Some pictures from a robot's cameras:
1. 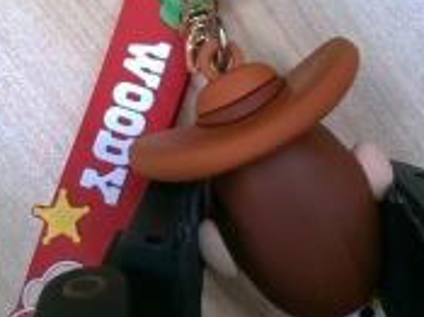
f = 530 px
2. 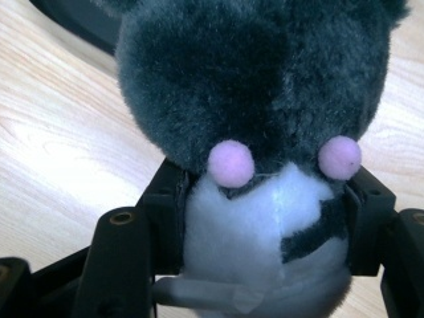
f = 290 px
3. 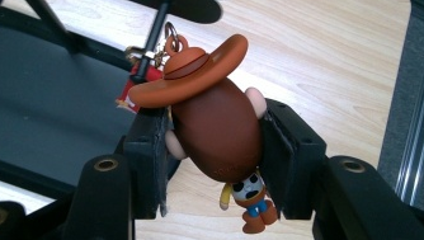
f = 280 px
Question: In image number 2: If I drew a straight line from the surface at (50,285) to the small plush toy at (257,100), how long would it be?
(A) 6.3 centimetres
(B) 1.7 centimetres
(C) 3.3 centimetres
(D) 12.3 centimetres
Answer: A

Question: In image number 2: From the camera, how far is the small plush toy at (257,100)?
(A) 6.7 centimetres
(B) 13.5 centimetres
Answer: A

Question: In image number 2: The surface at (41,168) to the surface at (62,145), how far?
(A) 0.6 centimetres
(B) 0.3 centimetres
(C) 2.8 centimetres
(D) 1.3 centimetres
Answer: C

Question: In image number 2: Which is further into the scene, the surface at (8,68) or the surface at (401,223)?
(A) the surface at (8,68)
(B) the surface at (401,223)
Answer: A

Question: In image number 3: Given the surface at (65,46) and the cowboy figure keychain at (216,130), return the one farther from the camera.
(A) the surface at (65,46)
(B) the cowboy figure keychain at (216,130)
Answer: A

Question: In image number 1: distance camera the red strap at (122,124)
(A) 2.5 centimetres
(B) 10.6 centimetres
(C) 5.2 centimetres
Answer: B

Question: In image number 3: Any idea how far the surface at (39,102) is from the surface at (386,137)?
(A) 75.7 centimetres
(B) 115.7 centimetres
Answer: B

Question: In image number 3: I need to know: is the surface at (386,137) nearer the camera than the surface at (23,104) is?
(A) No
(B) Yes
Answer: A

